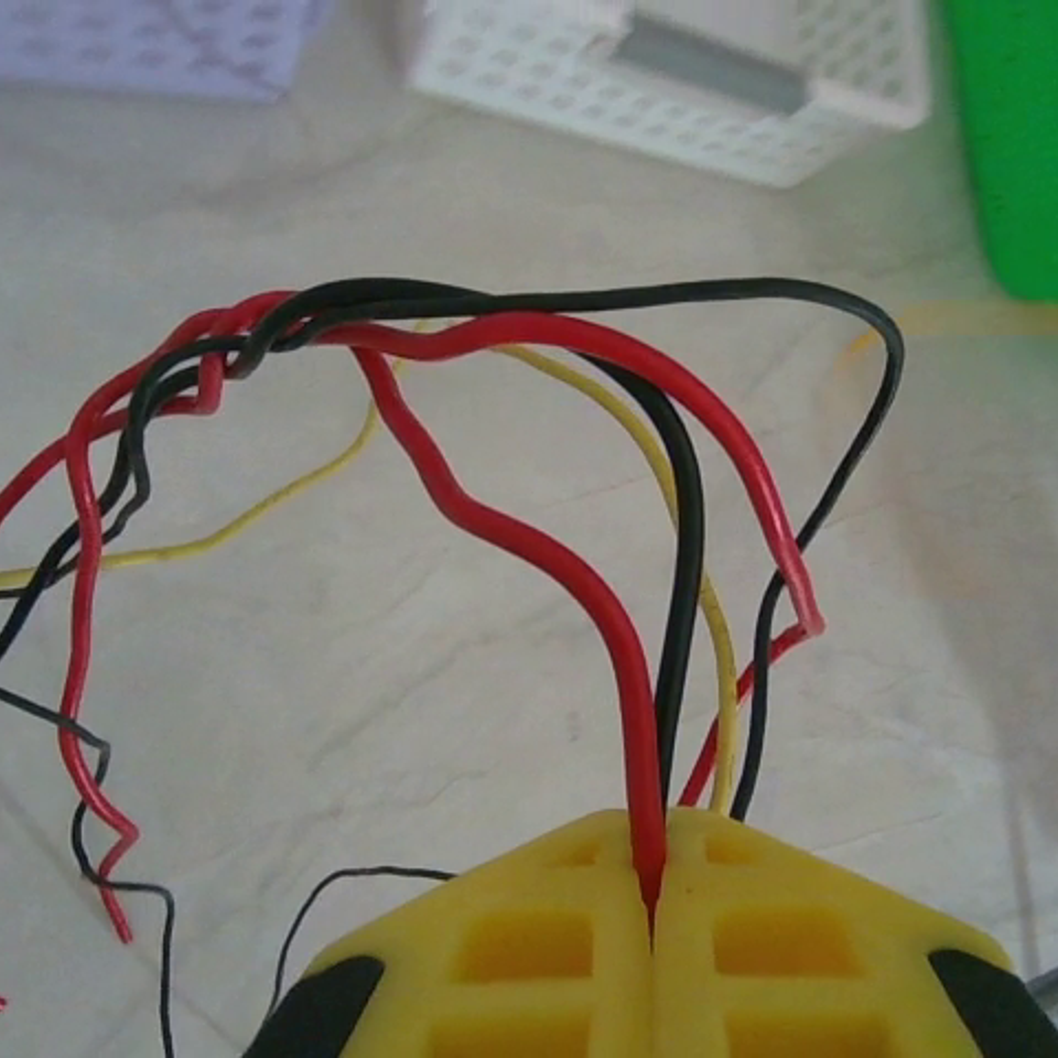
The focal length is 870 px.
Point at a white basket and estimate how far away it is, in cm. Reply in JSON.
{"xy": [752, 89], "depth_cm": 31.7}
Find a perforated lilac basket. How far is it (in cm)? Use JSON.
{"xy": [219, 49], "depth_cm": 26.7}
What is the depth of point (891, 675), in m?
0.41
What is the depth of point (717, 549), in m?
0.37
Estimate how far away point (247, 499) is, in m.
0.28
